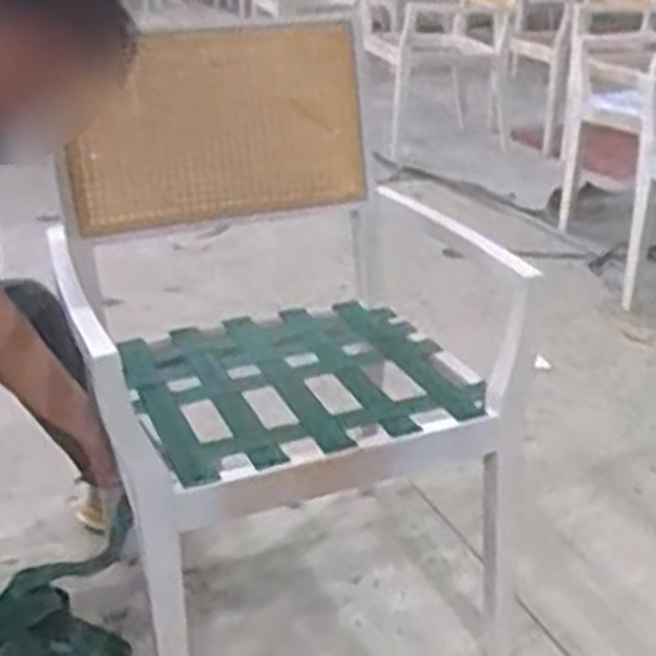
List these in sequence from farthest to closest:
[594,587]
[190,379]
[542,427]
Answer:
[542,427]
[594,587]
[190,379]

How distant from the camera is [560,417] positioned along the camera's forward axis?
2198 millimetres

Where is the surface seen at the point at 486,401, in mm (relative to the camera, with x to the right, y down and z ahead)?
(212, 99, 1330)

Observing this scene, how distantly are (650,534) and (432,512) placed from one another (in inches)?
16.18

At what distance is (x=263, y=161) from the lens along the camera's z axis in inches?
65.01

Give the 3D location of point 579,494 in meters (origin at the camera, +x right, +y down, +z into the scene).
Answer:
(0.483, 0.321, 1.898)

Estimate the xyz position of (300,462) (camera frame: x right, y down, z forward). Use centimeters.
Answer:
(-3.3, 16.6, 124.5)

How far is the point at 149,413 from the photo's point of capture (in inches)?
54.14

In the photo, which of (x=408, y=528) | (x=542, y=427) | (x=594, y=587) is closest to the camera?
(x=594, y=587)

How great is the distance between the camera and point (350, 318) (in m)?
1.638

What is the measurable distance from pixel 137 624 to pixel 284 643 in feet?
0.884

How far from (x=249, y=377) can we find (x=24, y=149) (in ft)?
1.810

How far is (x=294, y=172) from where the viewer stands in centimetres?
166.9

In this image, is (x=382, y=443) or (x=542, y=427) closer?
(x=382, y=443)

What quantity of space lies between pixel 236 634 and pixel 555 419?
0.922 meters

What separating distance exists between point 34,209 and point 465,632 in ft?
5.826

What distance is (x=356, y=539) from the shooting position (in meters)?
1.835

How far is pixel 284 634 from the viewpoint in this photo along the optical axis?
1.595 meters

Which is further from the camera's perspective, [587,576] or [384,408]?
[587,576]

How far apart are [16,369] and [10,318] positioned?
0.308 ft

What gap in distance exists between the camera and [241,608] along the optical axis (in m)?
1.656

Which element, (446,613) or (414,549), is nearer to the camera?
(446,613)

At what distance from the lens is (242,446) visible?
1295mm
